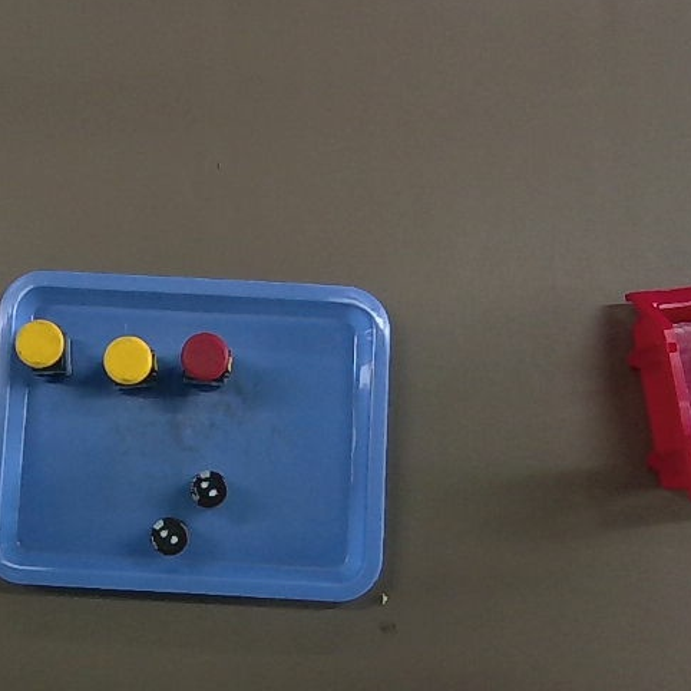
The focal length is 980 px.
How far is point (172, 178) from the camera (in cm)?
88.0
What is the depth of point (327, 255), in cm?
87.3
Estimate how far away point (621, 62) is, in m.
0.89
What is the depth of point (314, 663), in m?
0.83
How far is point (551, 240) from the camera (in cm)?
87.5
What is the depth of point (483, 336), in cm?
86.3
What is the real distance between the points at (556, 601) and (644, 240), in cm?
32.9
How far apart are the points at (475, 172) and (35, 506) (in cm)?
48.9
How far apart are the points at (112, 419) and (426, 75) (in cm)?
41.9
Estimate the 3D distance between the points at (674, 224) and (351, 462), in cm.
36.2
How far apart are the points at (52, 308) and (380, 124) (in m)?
0.34
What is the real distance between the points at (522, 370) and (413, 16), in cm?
33.5
